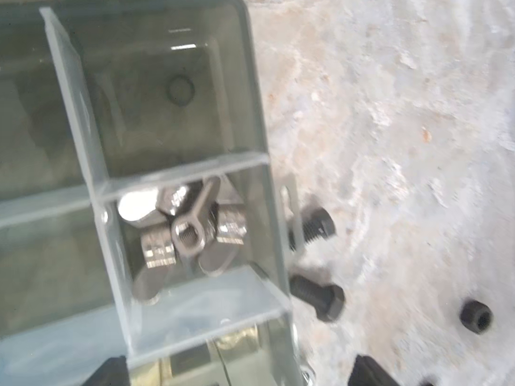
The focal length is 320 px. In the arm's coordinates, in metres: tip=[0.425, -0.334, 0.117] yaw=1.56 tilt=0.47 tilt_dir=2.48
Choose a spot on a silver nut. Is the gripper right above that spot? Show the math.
Silver nut: pixel (196, 224)
Spot straight below the gripper: (187, 269)
Offset right in the image ≈ 0.003 m
Offset up in the image ≈ 0.027 m
Image right, in the arm's axes = (cos(yaw), sin(yaw)) = (cos(1.56), sin(1.56)) = (0.011, 1.000)
Image up, in the arm's axes = (-sin(yaw), cos(yaw)) = (-1.000, 0.011)
Move = offset right × image right + offset up × image up = 0.003 × (0.011, 1.000) + 0.027 × (-1.000, 0.011) = (-0.027, 0.003) m
Target = tip + move = (0.425, -0.334) + (-0.027, 0.003) = (0.398, -0.331) m
Length of the move = √((-0.027)² + 0.003²) = 0.027 m
Lined up (within 0.02 m)? 0.027 ≥ 0.02, so no
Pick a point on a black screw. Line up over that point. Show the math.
Black screw: pixel (325, 297)
Spot straight below the gripper: (187, 269)
Offset right in the image ≈ 0.087 m
Offset up in the image ≈ -0.024 m
Image right, in the arm's axes = (cos(yaw), sin(yaw)) = (cos(1.56), sin(1.56)) = (0.011, 1.000)
Image up, in the arm's axes = (-sin(yaw), cos(yaw)) = (-1.000, 0.011)
Move = offset right × image right + offset up × image up = 0.087 × (0.011, 1.000) + (-0.024) × (-1.000, 0.011) = (0.025, 0.087) m
Target = tip + move = (0.425, -0.334) + (0.025, 0.087) = (0.450, -0.247) m
Length of the move = √(0.025² + 0.087²) = 0.091 m
Lined up to begin with (within 0.02 m)? 0.091 ≥ 0.02, so no
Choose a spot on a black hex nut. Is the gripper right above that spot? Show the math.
Black hex nut: pixel (476, 317)
Spot straight below the gripper: (187, 269)
Offset right in the image ≈ 0.230 m
Offset up in the image ≈ -0.060 m
Image right, in the arm's axes = (cos(yaw), sin(yaw)) = (cos(1.56), sin(1.56)) = (0.011, 1.000)
Image up, in the arm's axes = (-sin(yaw), cos(yaw)) = (-1.000, 0.011)
Move = offset right × image right + offset up × image up = 0.230 × (0.011, 1.000) + (-0.060) × (-1.000, 0.011) = (0.063, 0.229) m
Target = tip + move = (0.425, -0.334) + (0.063, 0.229) = (0.488, -0.105) m
Length of the move = √(0.063² + 0.229²) = 0.238 m
Lined up (within 0.02 m)? 0.238 ≥ 0.02, so no
